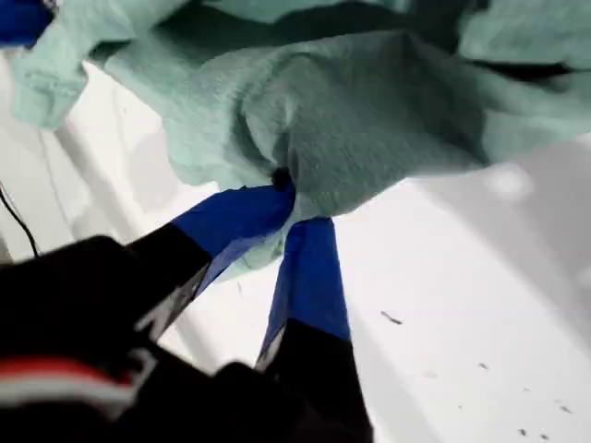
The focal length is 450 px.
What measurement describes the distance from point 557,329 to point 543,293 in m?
0.018

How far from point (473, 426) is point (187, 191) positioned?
0.209 m

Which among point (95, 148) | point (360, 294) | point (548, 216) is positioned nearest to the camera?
point (548, 216)

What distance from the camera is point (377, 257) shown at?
218 mm

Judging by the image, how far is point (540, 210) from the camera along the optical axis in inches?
6.39

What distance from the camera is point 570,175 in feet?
0.497

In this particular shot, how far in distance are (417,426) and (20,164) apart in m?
0.407

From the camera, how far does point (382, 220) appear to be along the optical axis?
0.206m

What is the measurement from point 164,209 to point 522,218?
227mm

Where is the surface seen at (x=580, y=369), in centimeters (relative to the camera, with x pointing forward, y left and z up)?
(18.4, -11.6, -6.0)

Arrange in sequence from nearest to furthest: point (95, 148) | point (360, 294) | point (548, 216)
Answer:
point (548, 216) → point (360, 294) → point (95, 148)

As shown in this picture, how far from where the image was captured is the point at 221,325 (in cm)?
34.3

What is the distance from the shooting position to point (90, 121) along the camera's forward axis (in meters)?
0.318

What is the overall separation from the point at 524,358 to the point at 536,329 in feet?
0.058

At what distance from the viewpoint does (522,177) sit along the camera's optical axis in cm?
16.1

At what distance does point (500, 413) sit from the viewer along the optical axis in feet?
0.718

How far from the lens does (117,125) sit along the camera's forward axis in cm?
29.9

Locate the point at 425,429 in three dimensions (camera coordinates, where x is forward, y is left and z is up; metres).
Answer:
(0.258, -0.075, -0.118)

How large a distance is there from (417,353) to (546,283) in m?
0.080

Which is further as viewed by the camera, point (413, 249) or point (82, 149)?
point (82, 149)

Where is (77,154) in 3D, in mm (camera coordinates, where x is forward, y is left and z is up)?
(353, 167, 52)

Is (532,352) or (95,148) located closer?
(532,352)

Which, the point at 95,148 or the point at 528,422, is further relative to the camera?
the point at 95,148
